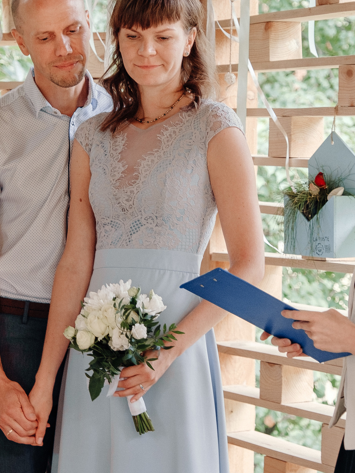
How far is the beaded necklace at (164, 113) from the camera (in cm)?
287.0
